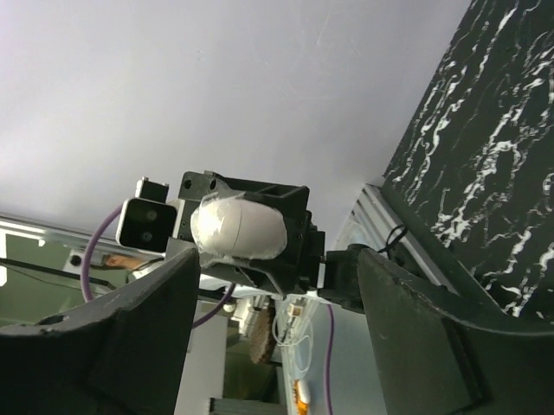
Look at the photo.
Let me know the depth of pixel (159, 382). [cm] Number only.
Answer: 10.0
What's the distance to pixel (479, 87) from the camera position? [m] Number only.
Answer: 0.487
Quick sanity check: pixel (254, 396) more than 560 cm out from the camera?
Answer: no
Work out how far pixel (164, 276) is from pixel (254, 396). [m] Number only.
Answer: 3.301
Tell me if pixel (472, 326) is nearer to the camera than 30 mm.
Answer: no
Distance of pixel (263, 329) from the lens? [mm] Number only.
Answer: 1801
